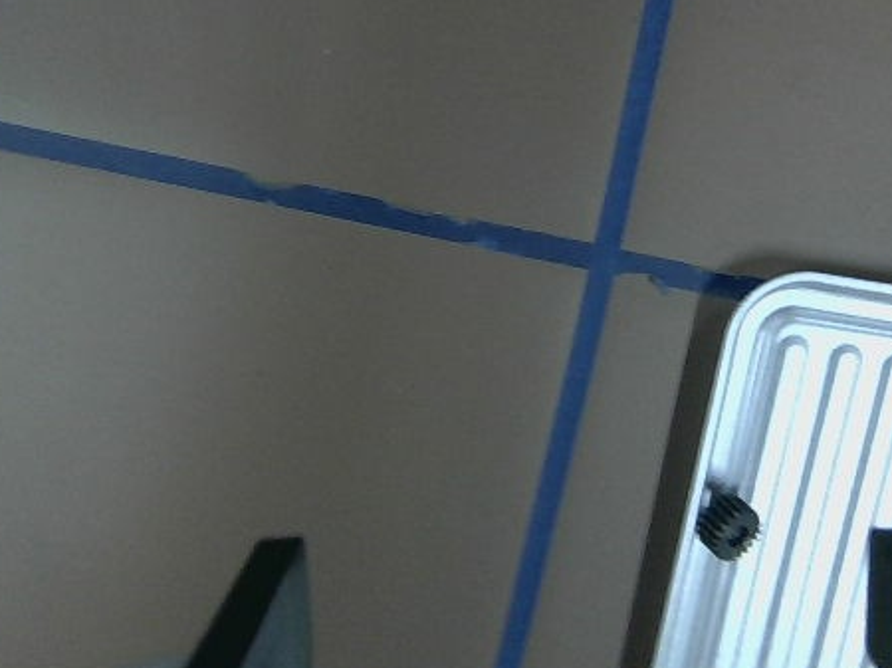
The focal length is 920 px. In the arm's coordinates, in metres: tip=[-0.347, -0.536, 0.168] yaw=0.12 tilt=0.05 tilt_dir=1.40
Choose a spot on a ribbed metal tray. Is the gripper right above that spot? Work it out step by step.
Ribbed metal tray: pixel (873, 405)
Going straight down, the gripper lands at: (540, 345)
Gap right in the image ≈ 0.124 m
Gap up in the image ≈ -0.025 m
Image right, in the arm's axes = (cos(yaw), sin(yaw)) = (cos(0.12), sin(0.12)) = (0.993, 0.120)
Image up, in the arm's axes = (-sin(yaw), cos(yaw)) = (-0.120, 0.993)
Move = gap right × image right + gap up × image up = 0.124 × (0.993, 0.120) + (-0.025) × (-0.120, 0.993) = (0.126, -0.010) m
Target = tip + move = (-0.347, -0.536) + (0.126, -0.010) = (-0.221, -0.546) m
Distance to move = √(0.126² + (-0.010)²) = 0.126 m
Lined up (within 0.02 m)? 0.126 ≥ 0.02, so no
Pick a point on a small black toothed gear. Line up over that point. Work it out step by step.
Small black toothed gear: pixel (728, 528)
Going straight down, the gripper lands at: (540, 345)
Gap right in the image ≈ 0.067 m
Gap up in the image ≈ -0.065 m
Image right, in the arm's axes = (cos(yaw), sin(yaw)) = (cos(0.12), sin(0.12)) = (0.993, 0.120)
Image up, in the arm's axes = (-sin(yaw), cos(yaw)) = (-0.120, 0.993)
Move = gap right × image right + gap up × image up = 0.067 × (0.993, 0.120) + (-0.065) × (-0.120, 0.993) = (0.074, -0.057) m
Target = tip + move = (-0.347, -0.536) + (0.074, -0.057) = (-0.273, -0.593) m
Distance to move = √(0.074² + (-0.057)²) = 0.093 m
Already lined up (within 0.02 m)? 0.093 ≥ 0.02, so no
